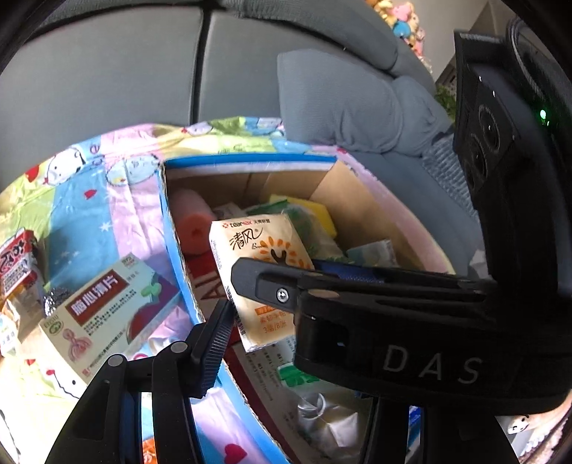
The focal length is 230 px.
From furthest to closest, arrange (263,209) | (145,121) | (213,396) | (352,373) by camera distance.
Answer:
(145,121), (263,209), (213,396), (352,373)

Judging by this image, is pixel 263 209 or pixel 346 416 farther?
pixel 263 209

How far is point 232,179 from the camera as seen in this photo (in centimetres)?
25.3

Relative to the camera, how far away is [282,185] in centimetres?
31.1

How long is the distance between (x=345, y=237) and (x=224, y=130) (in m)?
0.35

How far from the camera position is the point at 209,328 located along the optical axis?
0.09m

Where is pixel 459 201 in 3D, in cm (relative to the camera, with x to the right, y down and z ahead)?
(87.8, -17.2, 90.7)

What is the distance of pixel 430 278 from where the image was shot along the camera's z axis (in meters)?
0.10

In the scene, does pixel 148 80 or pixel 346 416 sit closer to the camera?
pixel 346 416

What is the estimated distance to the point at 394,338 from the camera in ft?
0.11

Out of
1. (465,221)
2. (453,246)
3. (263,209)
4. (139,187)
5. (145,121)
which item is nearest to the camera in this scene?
(263,209)

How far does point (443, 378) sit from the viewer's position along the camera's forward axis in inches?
1.06

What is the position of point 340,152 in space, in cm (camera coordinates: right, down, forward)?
(16.0, -23.5, 62.6)

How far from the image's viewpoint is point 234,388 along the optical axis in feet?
0.35

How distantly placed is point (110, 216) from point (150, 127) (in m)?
0.22

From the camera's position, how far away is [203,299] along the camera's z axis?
15.5cm

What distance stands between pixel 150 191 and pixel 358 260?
332 millimetres

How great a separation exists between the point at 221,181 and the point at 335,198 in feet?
0.57

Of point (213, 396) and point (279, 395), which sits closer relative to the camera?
point (279, 395)

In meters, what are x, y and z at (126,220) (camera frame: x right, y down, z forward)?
(-0.227, -0.020, 0.269)

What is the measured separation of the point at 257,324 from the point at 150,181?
1.099 ft

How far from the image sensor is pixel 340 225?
339 mm

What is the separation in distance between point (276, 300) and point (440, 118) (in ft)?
4.17
